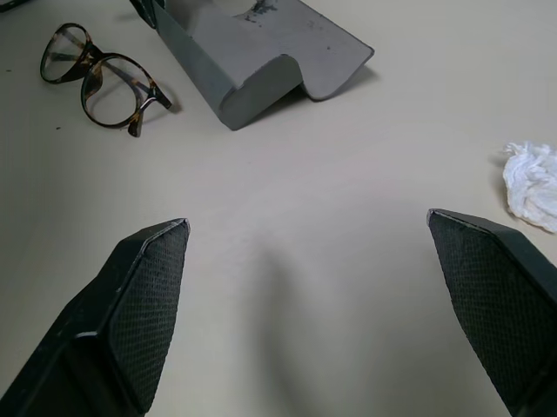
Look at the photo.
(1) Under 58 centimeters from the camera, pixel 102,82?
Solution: Yep
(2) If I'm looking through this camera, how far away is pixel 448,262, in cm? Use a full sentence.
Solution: The camera sees pixel 448,262 at a depth of 8.9 centimeters.
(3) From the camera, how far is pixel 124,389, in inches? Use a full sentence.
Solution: The camera is separated from pixel 124,389 by 2.4 inches.
